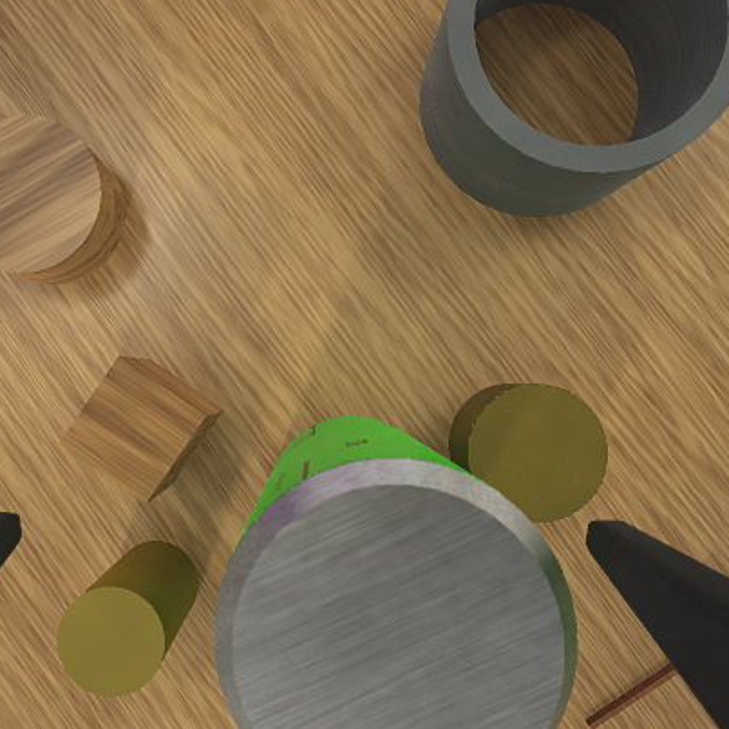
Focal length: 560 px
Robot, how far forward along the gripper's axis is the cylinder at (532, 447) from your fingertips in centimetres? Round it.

9 cm

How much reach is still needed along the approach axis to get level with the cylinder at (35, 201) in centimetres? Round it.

11 cm

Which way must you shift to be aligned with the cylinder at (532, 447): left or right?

Right

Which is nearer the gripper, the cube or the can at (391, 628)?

The can

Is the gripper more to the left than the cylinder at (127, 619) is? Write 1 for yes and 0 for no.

0

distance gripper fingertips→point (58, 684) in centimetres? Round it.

18 cm

